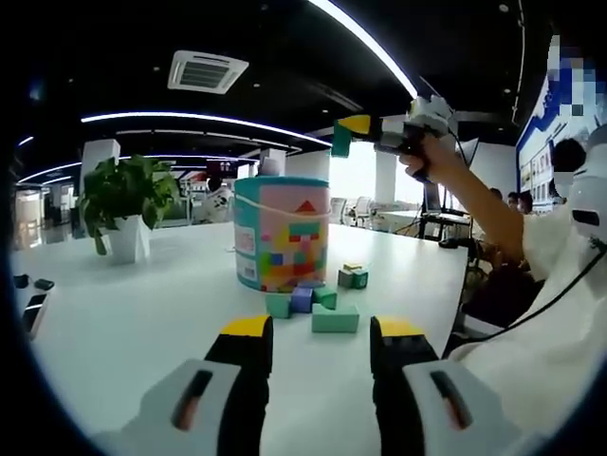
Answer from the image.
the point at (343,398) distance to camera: 13 cm
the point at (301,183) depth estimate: 32 cm
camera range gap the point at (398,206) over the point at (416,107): 430 cm
